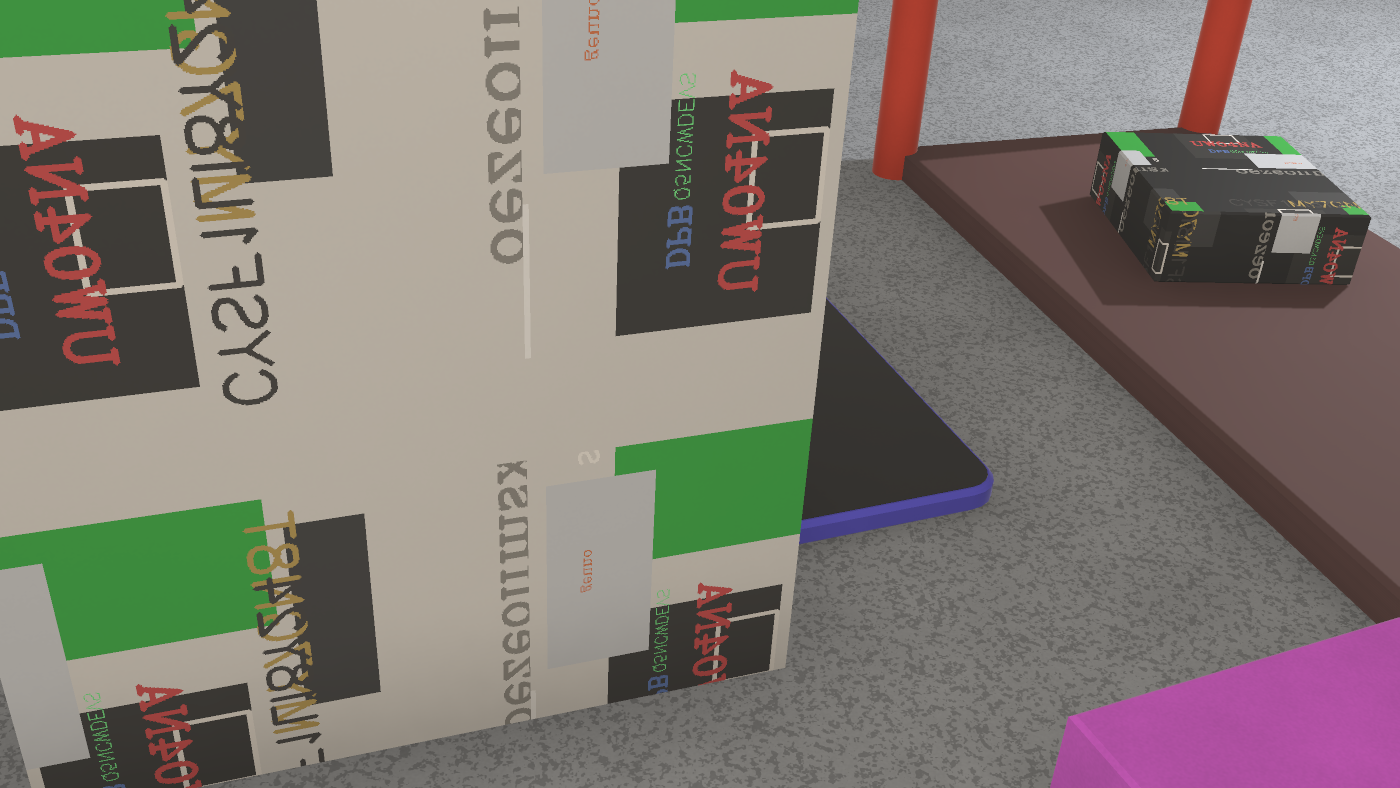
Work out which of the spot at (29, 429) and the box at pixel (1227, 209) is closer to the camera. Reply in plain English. It looks like the spot at (29, 429) is nearer.
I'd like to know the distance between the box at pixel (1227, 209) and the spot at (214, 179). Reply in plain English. Roughly 38.1 cm.
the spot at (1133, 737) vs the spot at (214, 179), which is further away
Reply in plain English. Probably the spot at (1133, 737).
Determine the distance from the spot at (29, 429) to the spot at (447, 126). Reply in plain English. Roughly 9.1 cm.
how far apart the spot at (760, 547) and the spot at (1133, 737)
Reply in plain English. The distance is about 9.0 cm.
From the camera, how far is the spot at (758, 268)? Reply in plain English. About 28.0 cm from the camera.
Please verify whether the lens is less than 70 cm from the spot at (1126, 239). yes
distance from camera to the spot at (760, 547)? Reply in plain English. The spot at (760, 547) sits about 31.9 cm away.
